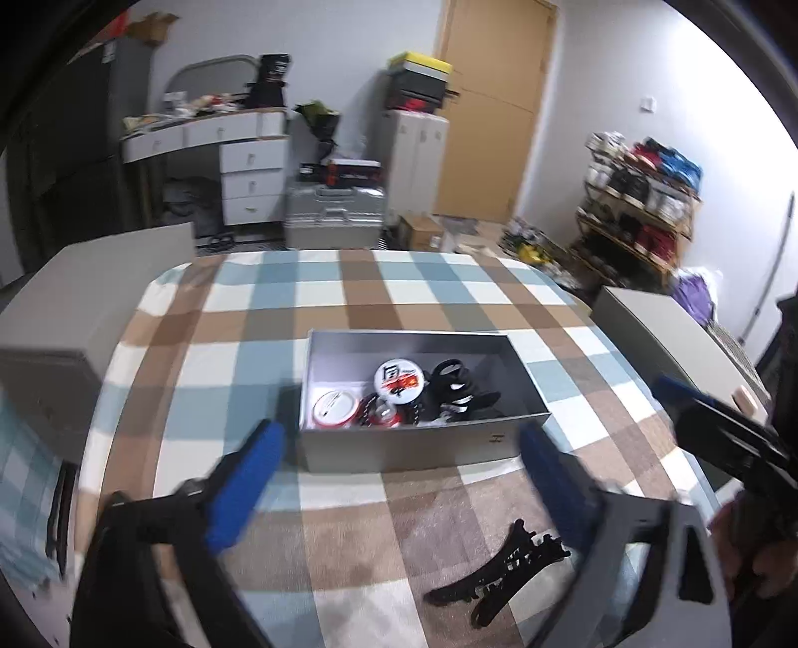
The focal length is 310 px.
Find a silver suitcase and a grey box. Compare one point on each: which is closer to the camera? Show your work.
Silver suitcase: pixel (322, 219), depth ≈ 131.4 cm
Grey box: pixel (342, 358), depth ≈ 26.4 cm
Compare the depths: 26.4 < 131.4
Answer: grey box
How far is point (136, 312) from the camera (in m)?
0.293
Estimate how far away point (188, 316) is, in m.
0.324
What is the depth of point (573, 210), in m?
1.735
